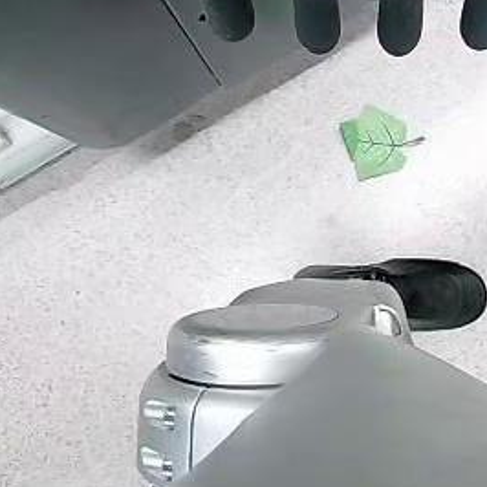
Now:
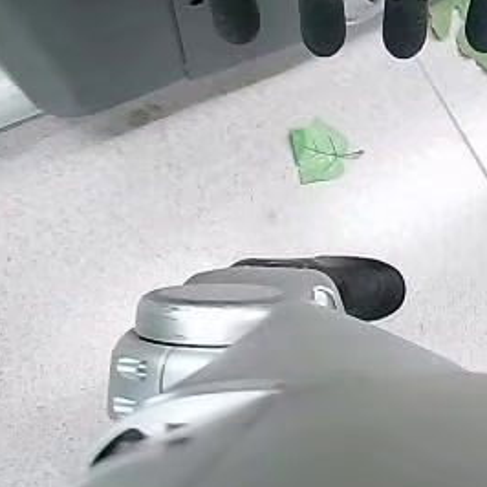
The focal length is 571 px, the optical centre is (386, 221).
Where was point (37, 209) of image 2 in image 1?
[97, 239]
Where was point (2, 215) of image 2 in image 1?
[66, 249]
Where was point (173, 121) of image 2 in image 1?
[218, 129]
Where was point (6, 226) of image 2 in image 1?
[71, 259]
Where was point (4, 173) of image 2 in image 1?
[61, 205]
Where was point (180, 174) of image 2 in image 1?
[232, 186]
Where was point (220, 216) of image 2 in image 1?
[278, 227]
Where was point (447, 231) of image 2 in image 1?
out of view
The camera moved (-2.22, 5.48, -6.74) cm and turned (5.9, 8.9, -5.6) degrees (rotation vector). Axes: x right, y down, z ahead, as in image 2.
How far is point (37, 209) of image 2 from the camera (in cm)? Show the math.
Match in image 1: (97, 239)
Lens distortion: small
Without the rotation = (97, 239) rotated by (-5.9, -8.9, 5.6) degrees = (-31, 267)
Shift in x = -31 - 37 = -68 px
Pixels from centre = -31 - 386 = -417 px
Depth = (focal length × move right - pixels from centre × move ahead) / shift = (571 × (-2.22) - (-417) × (-6.74)) / (-68) = (-1267.62 - 2810.58) / (-68) = -4078.2 / (-68) = 60.0 cm
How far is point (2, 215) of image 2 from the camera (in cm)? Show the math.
Match in image 1: (66, 249)
Lens distortion: small
Without the rotation = (66, 249) rotated by (-5.9, -8.9, 5.6) degrees = (-71, 275)
Shift in x = -71 - 2 = -73 px
Pixels from centre = -71 - 386 = -457 px
Depth = (focal length × move right - pixels from centre × move ahead) / shift = (571 × (-2.22) - (-457) × (-6.74)) / (-73) = (-1267.62 - 3080.18) / (-73) = -4347.8 / (-73) = 59.6 cm
